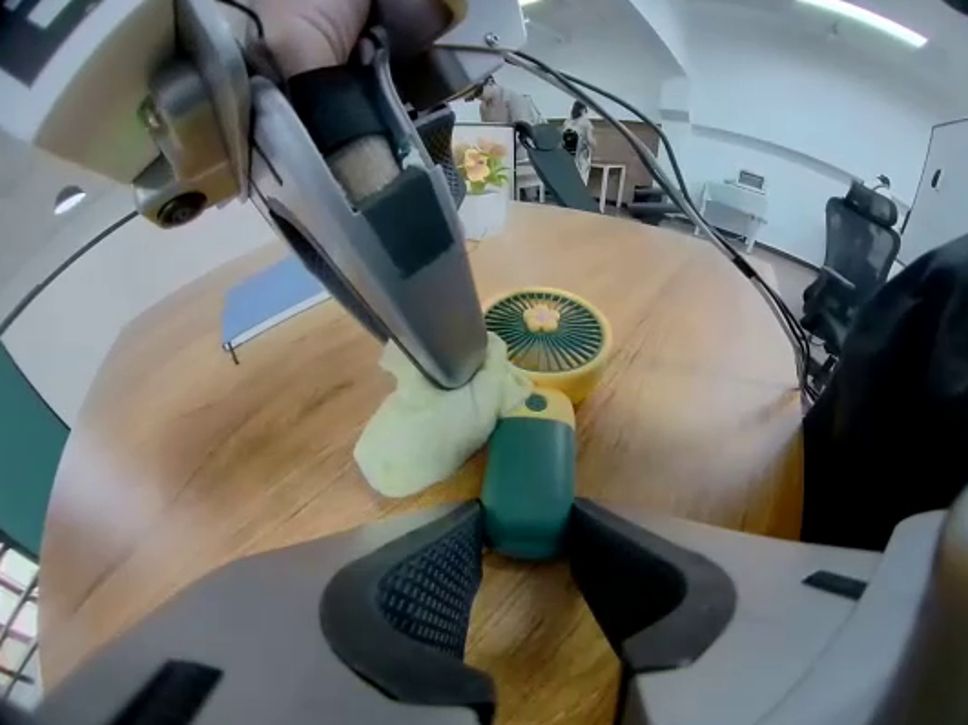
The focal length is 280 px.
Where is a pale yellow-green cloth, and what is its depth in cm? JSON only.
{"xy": [416, 434], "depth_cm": 10.2}
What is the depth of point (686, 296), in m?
0.28
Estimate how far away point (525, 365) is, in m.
0.13
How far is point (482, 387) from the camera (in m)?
0.11
